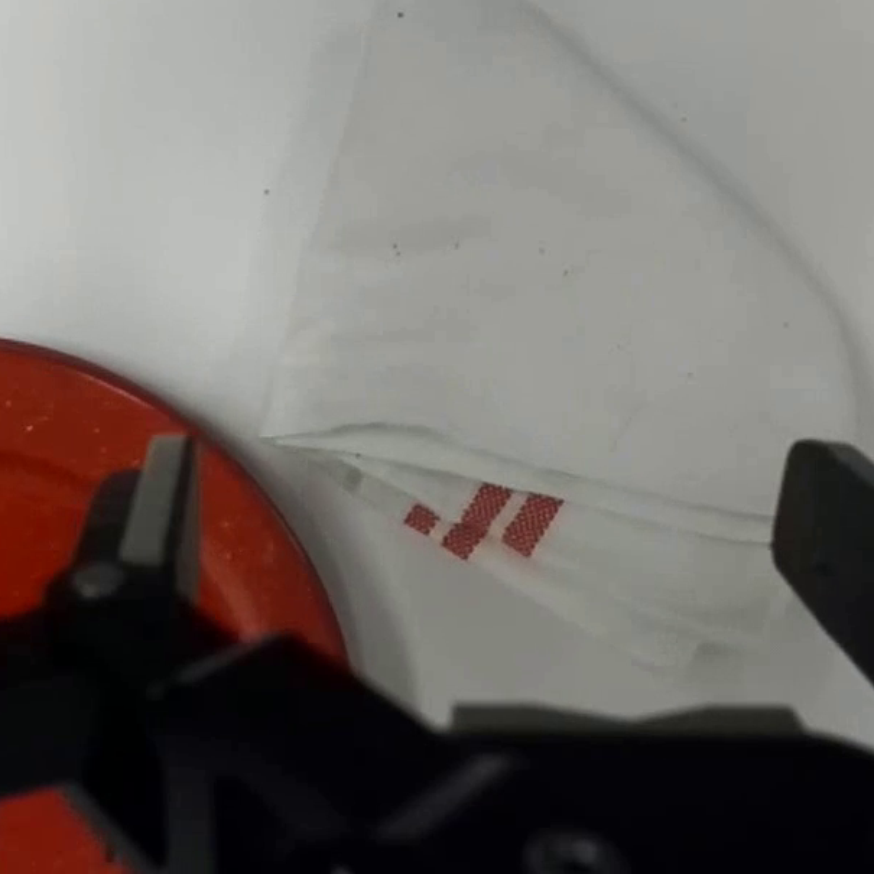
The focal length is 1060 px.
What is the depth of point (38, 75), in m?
0.36
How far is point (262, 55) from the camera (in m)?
0.35
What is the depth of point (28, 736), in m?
0.11
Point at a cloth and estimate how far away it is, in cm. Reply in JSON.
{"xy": [572, 253], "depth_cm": 34.9}
